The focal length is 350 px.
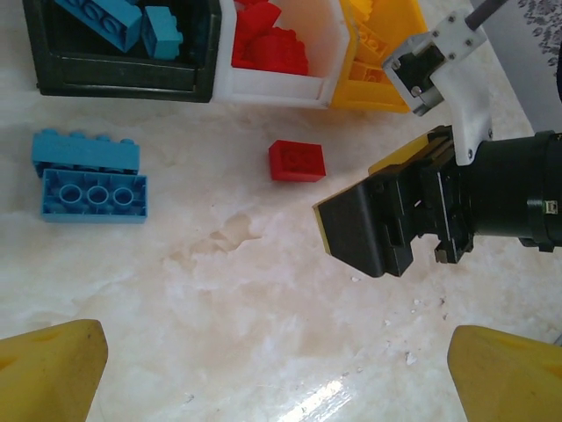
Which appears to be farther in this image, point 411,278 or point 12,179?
point 411,278

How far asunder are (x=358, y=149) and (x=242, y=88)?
6.20 inches

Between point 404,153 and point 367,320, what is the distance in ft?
0.525

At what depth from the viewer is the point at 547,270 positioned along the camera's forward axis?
492 millimetres

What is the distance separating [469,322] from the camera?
0.391m

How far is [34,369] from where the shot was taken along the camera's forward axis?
6.8 cm

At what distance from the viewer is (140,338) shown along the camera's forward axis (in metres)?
0.239

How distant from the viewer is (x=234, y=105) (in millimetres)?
328

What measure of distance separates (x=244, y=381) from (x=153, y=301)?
0.306ft

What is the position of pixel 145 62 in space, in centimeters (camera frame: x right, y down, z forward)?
(-9.4, -10.9, 24.8)

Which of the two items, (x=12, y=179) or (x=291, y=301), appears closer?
(x=12, y=179)

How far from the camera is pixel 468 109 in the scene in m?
0.185

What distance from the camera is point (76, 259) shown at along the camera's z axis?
23.5 cm

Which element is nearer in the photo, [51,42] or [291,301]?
[51,42]

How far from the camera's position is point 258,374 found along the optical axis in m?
0.269

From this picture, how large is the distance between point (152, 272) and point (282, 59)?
0.215 metres

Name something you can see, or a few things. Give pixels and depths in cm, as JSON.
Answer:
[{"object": "black bin", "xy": [123, 79], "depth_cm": 24.7}]

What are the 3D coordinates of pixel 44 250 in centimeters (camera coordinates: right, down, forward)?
(-15.4, 2.4, 22.8)
